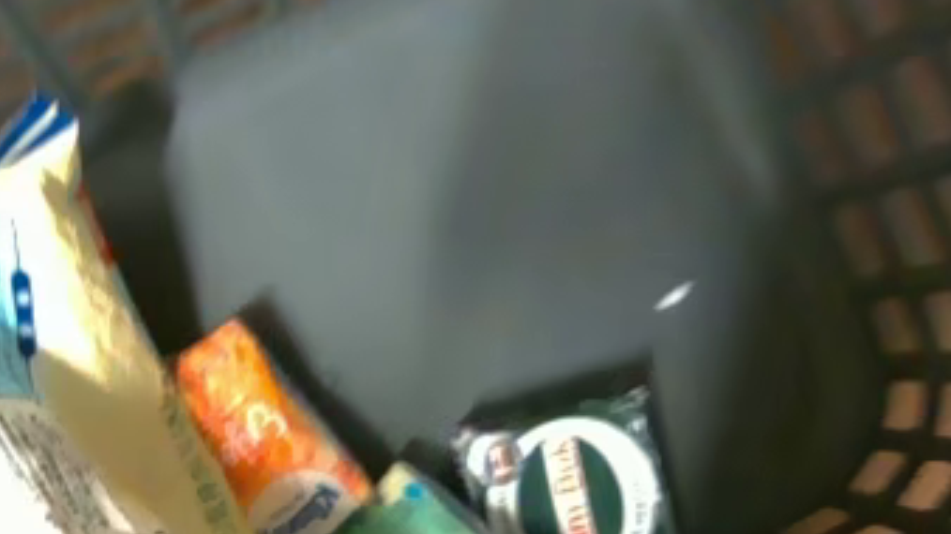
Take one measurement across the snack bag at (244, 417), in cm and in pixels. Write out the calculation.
Physical size ≈ 7.3 cm
Edge pixels: (195, 347), (327, 533)
Size in the image = √((327 − 195)² + (533 − 347)²) = 228 px
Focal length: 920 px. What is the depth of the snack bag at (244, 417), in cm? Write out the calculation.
Distance from the camera = focal length × physical size / size in the image = 920 × 7.3 / 228 = 29.5 cm
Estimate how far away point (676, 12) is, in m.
0.319
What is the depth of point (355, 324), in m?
0.317
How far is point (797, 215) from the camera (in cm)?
32.3
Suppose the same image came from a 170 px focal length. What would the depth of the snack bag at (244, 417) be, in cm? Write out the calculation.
Distance from the camera = focal length × physical size / size in the image = 170 × 7.3 / 228 = 5.4 cm
